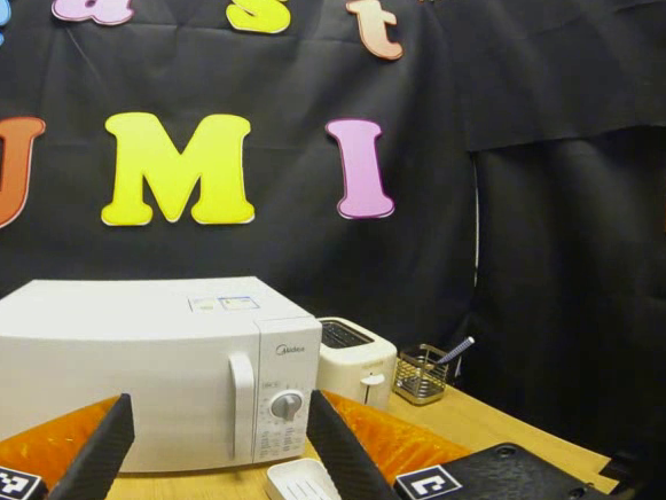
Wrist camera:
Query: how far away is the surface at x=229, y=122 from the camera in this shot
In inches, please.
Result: 30.7 in
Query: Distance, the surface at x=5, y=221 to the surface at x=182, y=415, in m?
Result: 0.605 m
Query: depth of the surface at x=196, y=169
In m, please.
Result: 0.745 m
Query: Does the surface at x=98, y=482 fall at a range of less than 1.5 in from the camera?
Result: no
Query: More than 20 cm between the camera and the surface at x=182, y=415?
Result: yes
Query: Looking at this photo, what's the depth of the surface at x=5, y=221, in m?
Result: 0.522 m
